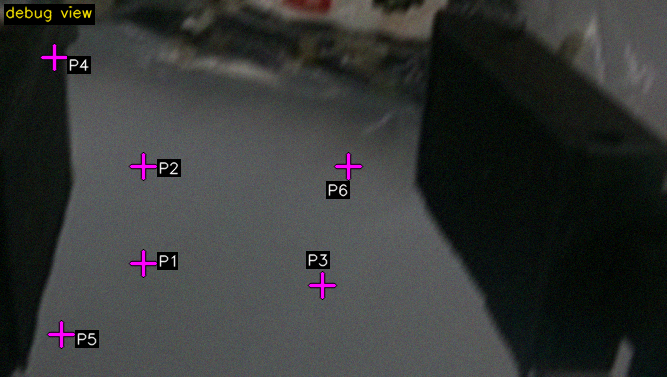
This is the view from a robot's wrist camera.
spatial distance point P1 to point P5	2.7 cm.
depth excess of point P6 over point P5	4.7 cm.
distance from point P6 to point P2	5.7 cm.
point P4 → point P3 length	12.1 cm.
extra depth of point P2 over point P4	11.7 cm.
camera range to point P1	20.0 cm.
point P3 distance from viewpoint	20.8 cm.
